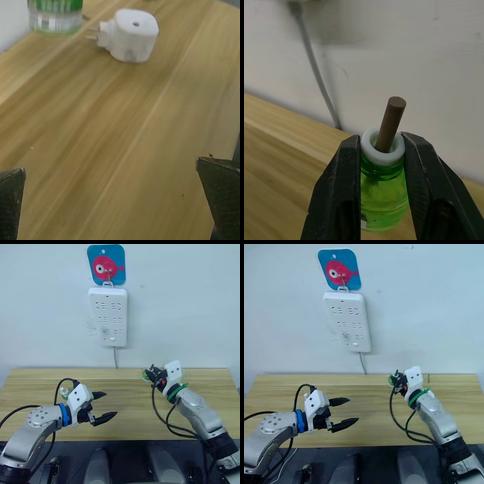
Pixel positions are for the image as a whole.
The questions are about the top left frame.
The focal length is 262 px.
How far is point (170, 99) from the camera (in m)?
0.335
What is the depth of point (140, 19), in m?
0.340
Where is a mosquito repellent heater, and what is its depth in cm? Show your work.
Location: (129, 35)
Edge pixels: (99, 22), (154, 44)
Apparent span = sqrt((154 - 99)^2 + (44 - 22)^2) = 59 px
Physical span ≈ 7.9 cm
Distance = focal length * physical span / apparent span = 262 * 7.9 / 59 = 35.1 cm
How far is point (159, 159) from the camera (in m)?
0.283
